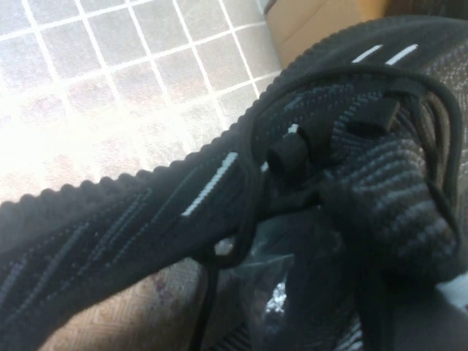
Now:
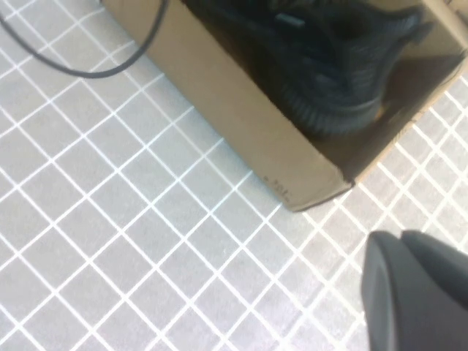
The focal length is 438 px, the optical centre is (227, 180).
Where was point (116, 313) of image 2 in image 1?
out of view
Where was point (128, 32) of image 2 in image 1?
[281, 58]
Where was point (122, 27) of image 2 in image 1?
[276, 49]
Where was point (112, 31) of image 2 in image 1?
[264, 51]
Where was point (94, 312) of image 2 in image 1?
out of view
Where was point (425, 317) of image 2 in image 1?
on the gripper
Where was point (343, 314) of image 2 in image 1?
out of view
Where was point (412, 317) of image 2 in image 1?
on the gripper
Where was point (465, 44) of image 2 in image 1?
out of view
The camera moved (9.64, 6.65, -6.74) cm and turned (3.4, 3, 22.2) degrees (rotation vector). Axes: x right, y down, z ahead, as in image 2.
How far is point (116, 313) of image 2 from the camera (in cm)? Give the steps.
Same point in image 1: out of view, so can't triangulate
Depth ≈ 41.0 cm
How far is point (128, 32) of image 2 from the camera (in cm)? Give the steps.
Same point in image 1: (281, 58)
Lens distortion: small
With the camera's turn undone = (281, 58) rotated by (-3.4, -3, -22.2) degrees = (214, 78)
Shift in x = 214 − 128 = 86 px
Pixels from centre = 214 − 227 = -13 px
Depth = (focal length × move right − pixels from centre × move ahead) ÷ shift = (438 × 9.64 − (-13) × (-6.74)) ÷ 86 = (4222.32 − 87.62) ÷ 86 = 4134.7 ÷ 86 = 48.1 cm
